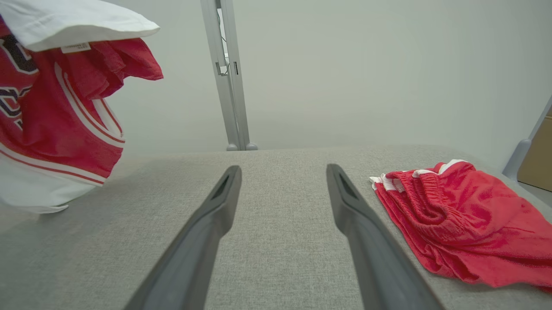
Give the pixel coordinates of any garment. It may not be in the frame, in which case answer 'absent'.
[52, 116]

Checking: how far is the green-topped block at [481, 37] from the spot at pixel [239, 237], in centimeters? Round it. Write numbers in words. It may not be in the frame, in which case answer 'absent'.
absent

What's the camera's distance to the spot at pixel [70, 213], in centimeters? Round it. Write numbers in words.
Twenty-eight centimetres

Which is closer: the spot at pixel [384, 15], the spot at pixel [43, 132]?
The spot at pixel [43, 132]

